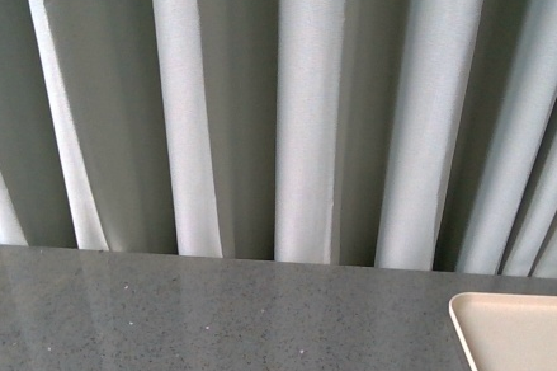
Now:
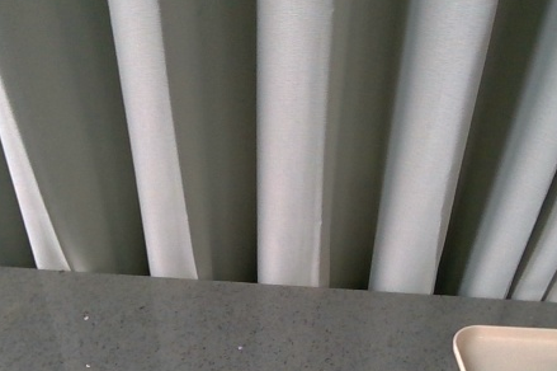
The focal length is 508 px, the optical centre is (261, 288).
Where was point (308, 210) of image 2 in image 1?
[322, 193]
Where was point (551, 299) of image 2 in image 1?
[537, 274]
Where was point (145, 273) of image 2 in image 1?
[175, 253]
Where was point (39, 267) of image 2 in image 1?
[81, 247]
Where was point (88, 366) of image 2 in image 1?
[131, 323]
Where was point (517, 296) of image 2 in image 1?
[506, 272]
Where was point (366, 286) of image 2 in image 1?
[372, 263]
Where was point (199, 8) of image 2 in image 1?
[231, 18]
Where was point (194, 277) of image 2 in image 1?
[219, 255]
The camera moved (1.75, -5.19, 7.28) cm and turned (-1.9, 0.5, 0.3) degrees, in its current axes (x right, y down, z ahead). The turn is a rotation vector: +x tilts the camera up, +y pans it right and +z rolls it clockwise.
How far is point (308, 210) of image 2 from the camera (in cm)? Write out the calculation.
In image 1: (322, 193)
Lens distortion: small
Corrected for the turn = (322, 193) rotated by (1.9, -0.5, -0.3) degrees = (317, 175)
Shift in y = 175 - 210 = -35 px
Pixels from centre = 175 - 288 = -113 px
Depth = (focal length × move down - pixels from centre × move ahead) / shift = (508 × (-5.19) - (-113) × 7.28) / (-35) = (-2636.52 - (-822.64)) / (-35) = -1813.88 / (-35) = 51.8 cm
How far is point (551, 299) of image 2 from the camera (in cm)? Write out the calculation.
In image 1: (537, 274)
Lens distortion: small
Corrected for the turn = (537, 274) rotated by (1.9, -0.5, -0.3) degrees = (532, 256)
Shift in y = 256 - 299 = -43 px
Pixels from centre = 256 - 288 = -32 px
Depth = (focal length × move down - pixels from centre × move ahead) / shift = (508 × (-5.19) - (-32) × 7.28) / (-43) = (-2636.52 - (-232.96)) / (-43) = -2403.56 / (-43) = 55.9 cm
